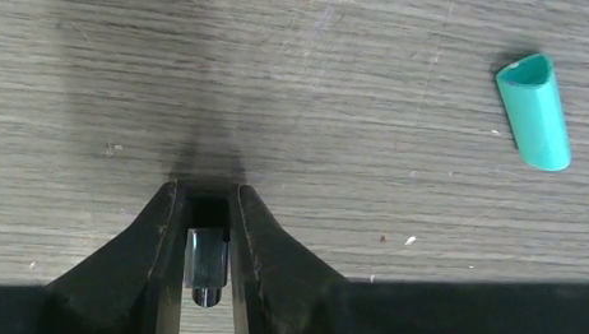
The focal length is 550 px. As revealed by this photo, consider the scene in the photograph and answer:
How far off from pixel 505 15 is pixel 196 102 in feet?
0.250

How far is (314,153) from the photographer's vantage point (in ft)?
0.488

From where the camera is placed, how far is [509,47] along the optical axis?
5.57 inches

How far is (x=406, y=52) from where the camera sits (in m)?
0.136

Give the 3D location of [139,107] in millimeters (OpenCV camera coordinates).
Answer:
(-38, -14, 130)

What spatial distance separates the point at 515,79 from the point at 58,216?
12.3cm

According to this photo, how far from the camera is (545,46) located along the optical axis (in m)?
0.143

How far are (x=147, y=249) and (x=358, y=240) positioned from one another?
3.52 inches

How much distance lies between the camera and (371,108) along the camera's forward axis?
14.4 cm

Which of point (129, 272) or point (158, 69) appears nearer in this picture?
point (129, 272)

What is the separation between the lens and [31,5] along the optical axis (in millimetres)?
110

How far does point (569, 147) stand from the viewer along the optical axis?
0.154 m

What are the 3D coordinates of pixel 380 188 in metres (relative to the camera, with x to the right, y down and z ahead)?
(0.023, 0.006, 0.161)

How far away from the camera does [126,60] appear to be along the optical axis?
122 mm

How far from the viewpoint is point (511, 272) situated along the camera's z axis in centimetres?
19.4

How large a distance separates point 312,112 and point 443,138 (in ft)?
0.124

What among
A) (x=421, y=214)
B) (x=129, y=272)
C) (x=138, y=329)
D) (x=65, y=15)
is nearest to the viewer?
(x=138, y=329)

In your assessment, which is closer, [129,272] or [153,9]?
[129,272]

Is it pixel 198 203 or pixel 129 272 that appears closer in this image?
pixel 129 272

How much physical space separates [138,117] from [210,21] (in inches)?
1.20

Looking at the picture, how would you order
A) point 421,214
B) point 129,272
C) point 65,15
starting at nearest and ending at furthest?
1. point 129,272
2. point 65,15
3. point 421,214

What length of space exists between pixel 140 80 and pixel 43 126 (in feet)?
0.089

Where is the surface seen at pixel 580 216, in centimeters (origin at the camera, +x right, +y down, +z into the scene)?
(8.7, 1.5, 18.4)
